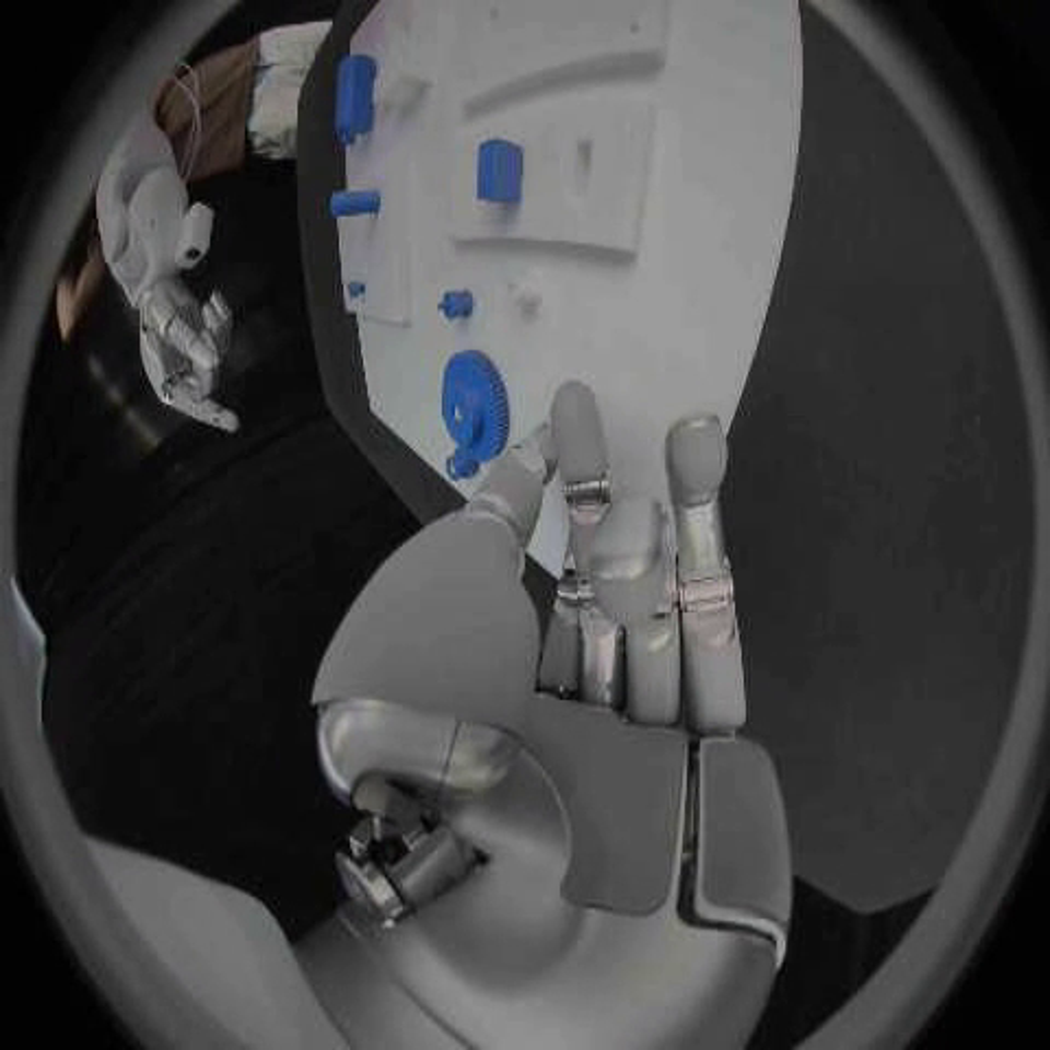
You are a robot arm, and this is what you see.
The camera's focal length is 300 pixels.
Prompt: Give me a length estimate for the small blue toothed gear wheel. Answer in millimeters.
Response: approx. 76 mm

